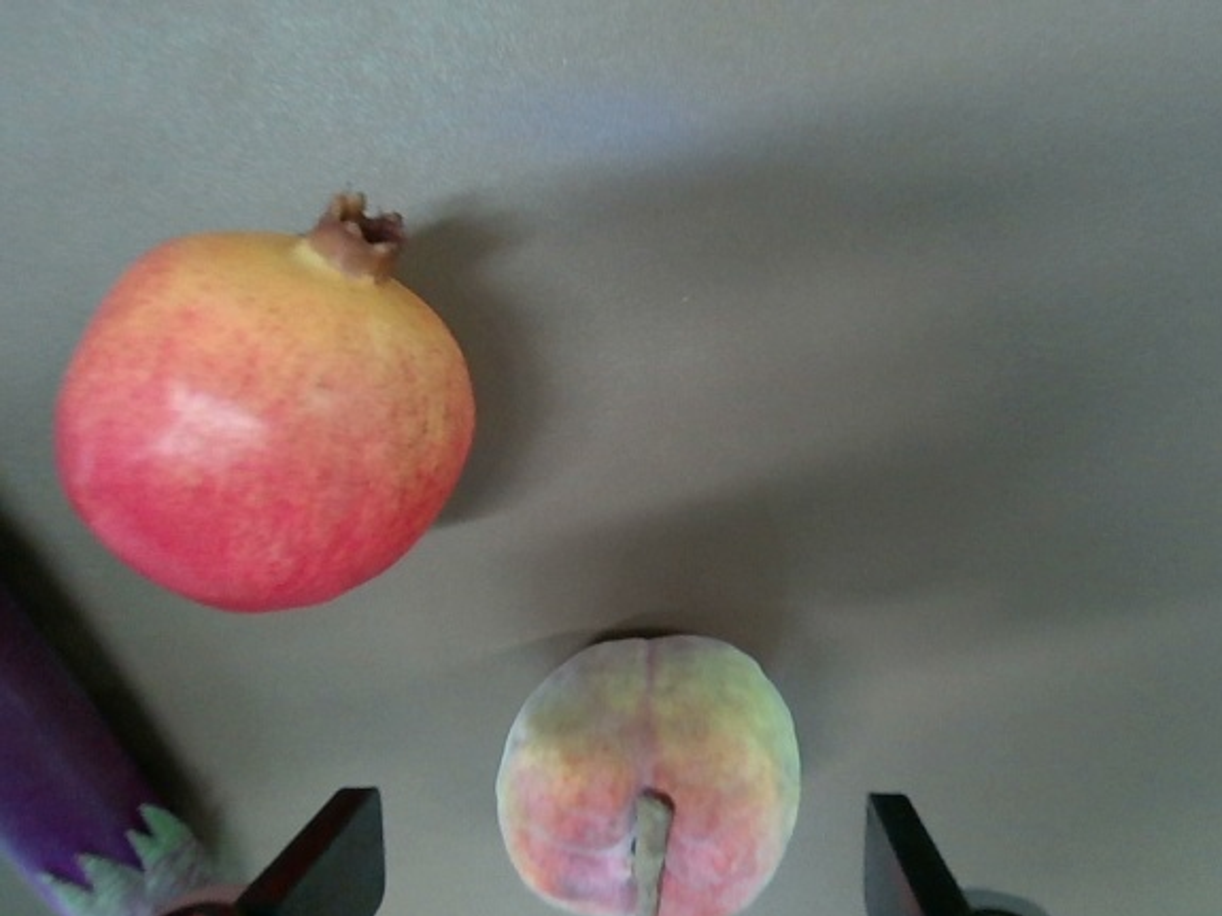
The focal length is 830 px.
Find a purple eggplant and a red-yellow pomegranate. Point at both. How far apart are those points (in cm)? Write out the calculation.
Purple eggplant: at (92, 838), depth ≈ 23.0 cm
Red-yellow pomegranate: at (266, 415), depth ≈ 13.9 cm
Offset across the image ≈ 14.5 cm
Depth offset = 23.0 − 13.9 = 9.1 cm
Total distance = √(offset across the image² + depth offset²) = √(14.5² + 9.1²) = 17.1 cm
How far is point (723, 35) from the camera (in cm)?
17.5
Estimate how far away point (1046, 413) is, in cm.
21.4
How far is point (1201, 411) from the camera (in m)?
0.215
